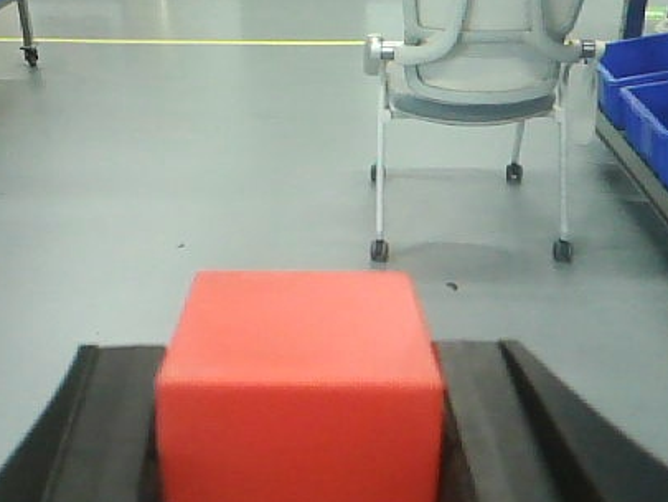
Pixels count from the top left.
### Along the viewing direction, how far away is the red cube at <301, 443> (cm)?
9.3 cm

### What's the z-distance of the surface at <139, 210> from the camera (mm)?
2392 mm

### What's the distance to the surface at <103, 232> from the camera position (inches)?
90.0 in

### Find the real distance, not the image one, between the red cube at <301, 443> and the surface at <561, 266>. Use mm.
2090 mm

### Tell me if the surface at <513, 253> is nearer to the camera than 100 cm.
nope

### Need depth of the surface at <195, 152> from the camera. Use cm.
275.7 cm

